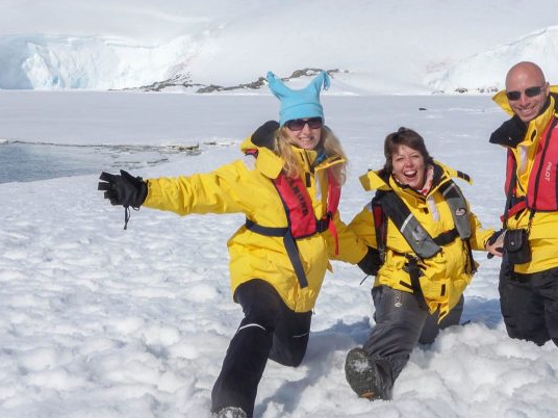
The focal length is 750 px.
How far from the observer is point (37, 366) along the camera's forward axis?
3.16m

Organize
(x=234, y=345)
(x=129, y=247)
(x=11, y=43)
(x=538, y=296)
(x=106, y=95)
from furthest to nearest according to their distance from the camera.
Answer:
(x=11, y=43) → (x=106, y=95) → (x=129, y=247) → (x=538, y=296) → (x=234, y=345)

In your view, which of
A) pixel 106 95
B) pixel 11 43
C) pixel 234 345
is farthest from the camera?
pixel 11 43

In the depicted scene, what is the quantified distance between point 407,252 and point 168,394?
108cm

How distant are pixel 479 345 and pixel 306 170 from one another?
1.14 meters

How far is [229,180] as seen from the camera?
110 inches

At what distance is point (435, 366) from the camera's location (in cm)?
307

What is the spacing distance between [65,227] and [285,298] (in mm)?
4057

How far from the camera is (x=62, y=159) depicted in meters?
12.6

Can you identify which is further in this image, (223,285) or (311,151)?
(223,285)

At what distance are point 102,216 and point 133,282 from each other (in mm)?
2442

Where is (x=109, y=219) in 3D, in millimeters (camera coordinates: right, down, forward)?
(-1559, 101, 6883)

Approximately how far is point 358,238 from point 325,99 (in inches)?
1171

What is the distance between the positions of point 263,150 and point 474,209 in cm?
502

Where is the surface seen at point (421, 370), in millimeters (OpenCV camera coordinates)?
(565, 644, 3008)

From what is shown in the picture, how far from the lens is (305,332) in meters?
3.04

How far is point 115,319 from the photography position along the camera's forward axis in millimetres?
3859

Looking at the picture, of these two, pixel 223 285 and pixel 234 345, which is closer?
pixel 234 345

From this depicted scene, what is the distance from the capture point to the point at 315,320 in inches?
158

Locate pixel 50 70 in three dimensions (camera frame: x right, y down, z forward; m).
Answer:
(-15.84, -9.63, 51.70)

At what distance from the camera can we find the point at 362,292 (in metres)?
4.59

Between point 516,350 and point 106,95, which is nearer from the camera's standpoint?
point 516,350

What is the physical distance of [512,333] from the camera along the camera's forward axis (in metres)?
3.28
